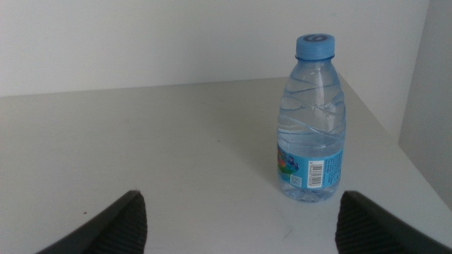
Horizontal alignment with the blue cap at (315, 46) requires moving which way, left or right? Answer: Right.
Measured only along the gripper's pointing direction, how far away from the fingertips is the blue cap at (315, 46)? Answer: 17.0cm.
